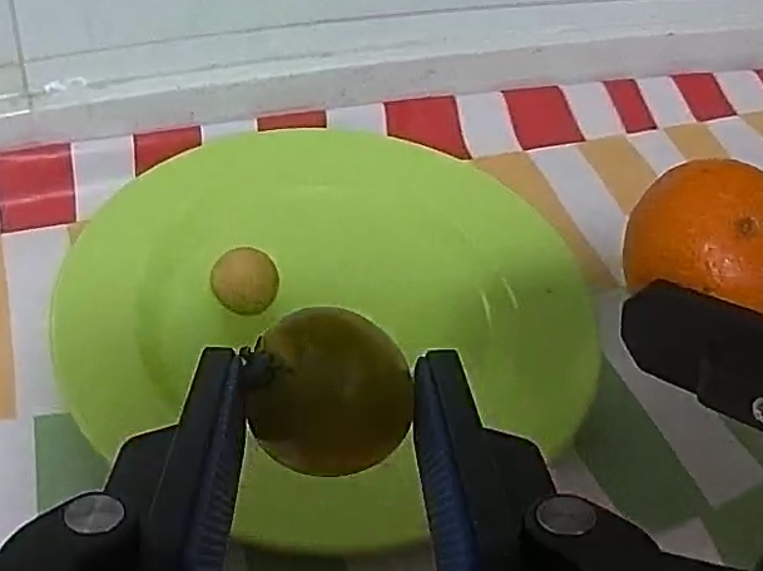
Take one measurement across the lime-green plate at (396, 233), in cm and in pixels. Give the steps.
True span ≈ 22.1 cm
Edge pixels: (54, 293), (586, 291)
Span in pixels = √((586 − 54)² + (293 − 291)²) = 532 px
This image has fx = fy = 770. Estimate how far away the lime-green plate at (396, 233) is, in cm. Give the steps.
Depth = focal length × true span / span in pixels = 770 × 22.1 / 532 = 32.0 cm
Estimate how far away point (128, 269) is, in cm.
31.2
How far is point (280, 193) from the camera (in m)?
0.360
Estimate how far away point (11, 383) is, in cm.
27.9
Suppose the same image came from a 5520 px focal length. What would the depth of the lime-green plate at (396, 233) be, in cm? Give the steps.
Depth = focal length × true span / span in pixels = 5520 × 22.1 / 532 = 229.3 cm
